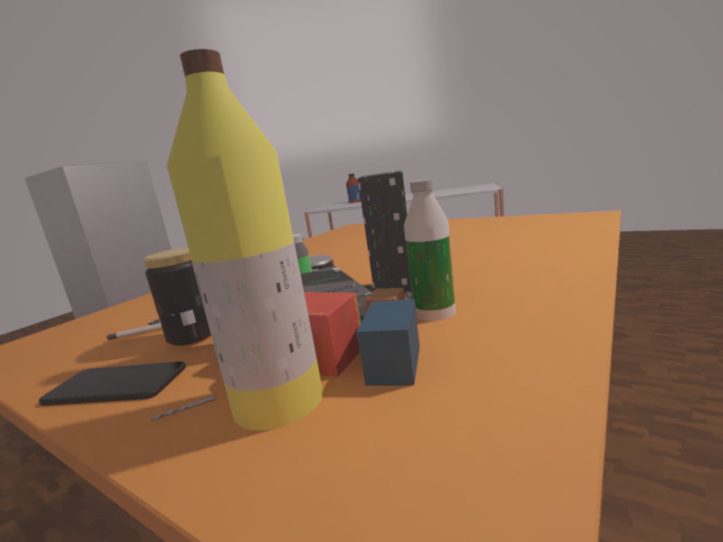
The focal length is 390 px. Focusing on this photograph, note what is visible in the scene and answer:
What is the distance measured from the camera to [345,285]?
0.604 meters

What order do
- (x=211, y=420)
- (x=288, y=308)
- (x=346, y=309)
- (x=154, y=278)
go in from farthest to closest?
1. (x=154, y=278)
2. (x=346, y=309)
3. (x=211, y=420)
4. (x=288, y=308)

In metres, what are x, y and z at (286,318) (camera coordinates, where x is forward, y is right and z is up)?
(0.327, -0.063, -0.040)

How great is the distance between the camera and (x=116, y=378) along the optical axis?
0.463 metres

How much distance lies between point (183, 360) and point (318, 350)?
0.704 ft

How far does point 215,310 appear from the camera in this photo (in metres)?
0.316

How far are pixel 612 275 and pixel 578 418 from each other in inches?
14.36

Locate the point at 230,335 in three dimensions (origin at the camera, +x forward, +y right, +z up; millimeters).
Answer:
(318, -108, -53)

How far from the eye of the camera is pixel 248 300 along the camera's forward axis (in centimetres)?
30.9

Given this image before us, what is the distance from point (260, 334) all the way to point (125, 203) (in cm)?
191.9

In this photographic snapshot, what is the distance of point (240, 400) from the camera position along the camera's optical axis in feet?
1.106

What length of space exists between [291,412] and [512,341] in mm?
250

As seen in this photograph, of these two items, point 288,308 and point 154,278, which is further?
point 154,278

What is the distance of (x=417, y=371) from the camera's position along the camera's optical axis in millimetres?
397

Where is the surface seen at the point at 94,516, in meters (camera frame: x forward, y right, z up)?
(1.373, -0.951, -0.874)

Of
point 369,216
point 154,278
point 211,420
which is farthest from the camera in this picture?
point 369,216

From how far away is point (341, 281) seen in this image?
2.074ft

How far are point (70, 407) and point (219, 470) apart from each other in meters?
0.249

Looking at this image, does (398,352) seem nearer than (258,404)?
No

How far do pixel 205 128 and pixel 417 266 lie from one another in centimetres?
30.2

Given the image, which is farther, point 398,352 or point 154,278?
point 154,278

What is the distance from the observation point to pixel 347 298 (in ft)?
1.419

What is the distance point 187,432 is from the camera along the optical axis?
35.3cm
